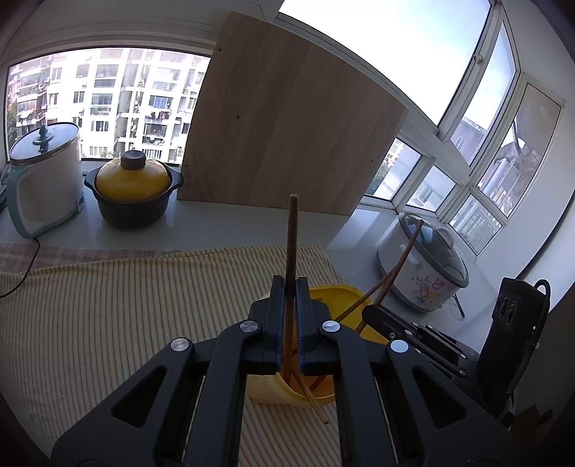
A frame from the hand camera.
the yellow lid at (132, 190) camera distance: 29 centimeters
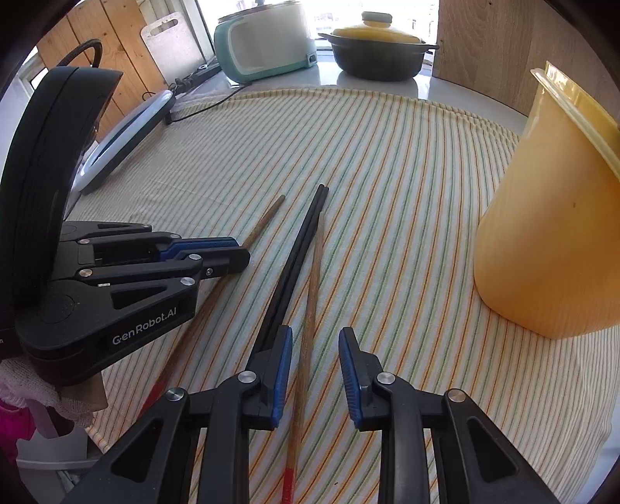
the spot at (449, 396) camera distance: 6 centimeters
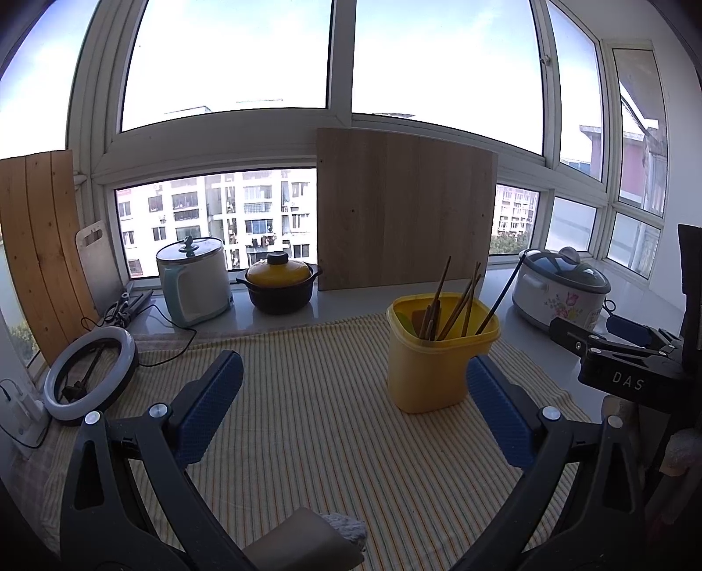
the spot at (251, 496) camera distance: 21 centimeters
